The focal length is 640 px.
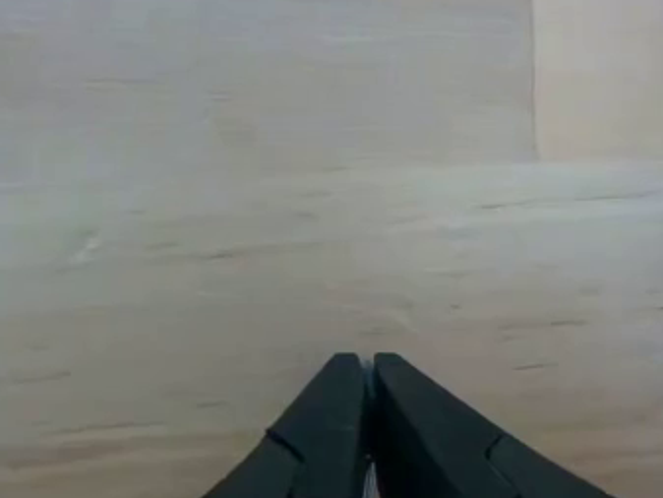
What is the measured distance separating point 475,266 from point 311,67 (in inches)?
1.78

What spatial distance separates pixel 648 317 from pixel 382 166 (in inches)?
2.23

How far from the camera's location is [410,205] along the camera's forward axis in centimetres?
11.4

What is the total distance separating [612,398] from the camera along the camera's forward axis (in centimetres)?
11.7

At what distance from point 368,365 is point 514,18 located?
0.067m

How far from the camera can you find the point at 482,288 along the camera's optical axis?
0.381 feet

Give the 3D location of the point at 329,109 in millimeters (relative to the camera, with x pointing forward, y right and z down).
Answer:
(112, 0, -24)

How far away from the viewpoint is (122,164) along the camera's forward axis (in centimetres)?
10.8

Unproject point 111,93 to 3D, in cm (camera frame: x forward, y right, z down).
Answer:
(10.7, -3.7, -2.6)

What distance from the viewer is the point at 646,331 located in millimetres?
118

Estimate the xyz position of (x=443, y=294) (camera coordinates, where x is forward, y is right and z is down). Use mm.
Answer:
(115, 20, 8)

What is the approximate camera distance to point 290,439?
2.86 inches

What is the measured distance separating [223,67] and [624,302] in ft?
0.274

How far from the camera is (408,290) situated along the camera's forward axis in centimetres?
11.4

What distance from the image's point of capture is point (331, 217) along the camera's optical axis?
112mm

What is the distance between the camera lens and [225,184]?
110 millimetres

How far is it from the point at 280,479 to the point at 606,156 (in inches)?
3.46

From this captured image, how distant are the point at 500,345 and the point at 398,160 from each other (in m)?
0.038
